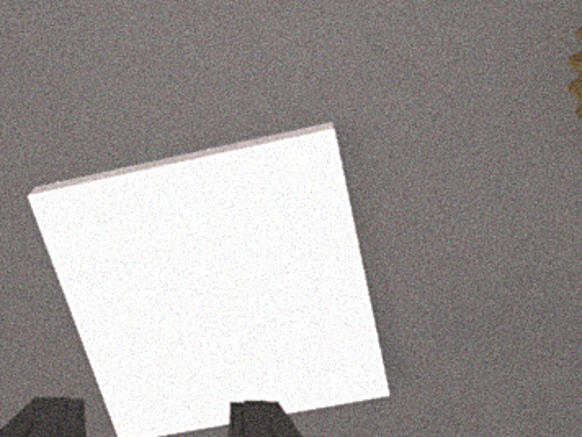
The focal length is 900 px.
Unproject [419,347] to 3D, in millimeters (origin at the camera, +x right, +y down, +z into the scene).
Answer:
(24, 25, 170)

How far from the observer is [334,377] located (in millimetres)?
168

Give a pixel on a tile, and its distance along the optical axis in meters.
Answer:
(216,282), 0.160 meters

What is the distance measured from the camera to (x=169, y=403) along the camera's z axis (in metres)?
0.170

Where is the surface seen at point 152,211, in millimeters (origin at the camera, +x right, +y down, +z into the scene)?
(-24, -1, 155)

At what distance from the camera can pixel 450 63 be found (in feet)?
0.489

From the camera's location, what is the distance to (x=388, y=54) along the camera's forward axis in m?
0.149

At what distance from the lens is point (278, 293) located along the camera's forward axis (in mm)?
161

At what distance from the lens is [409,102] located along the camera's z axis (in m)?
0.152

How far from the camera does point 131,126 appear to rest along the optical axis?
0.153 m

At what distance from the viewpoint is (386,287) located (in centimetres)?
16.5
